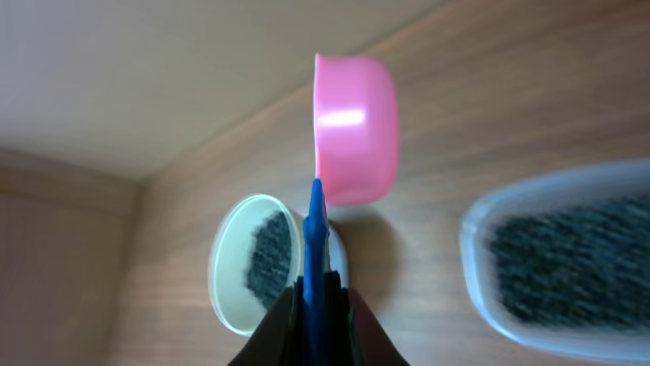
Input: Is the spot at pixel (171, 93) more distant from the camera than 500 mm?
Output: Yep.
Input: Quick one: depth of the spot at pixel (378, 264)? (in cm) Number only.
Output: 40.2
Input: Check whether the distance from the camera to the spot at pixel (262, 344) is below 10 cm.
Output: Yep.
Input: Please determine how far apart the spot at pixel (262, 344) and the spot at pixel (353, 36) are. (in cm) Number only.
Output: 51.3
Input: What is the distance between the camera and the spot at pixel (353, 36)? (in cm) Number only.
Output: 50.3
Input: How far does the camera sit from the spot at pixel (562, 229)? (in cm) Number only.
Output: 26.4
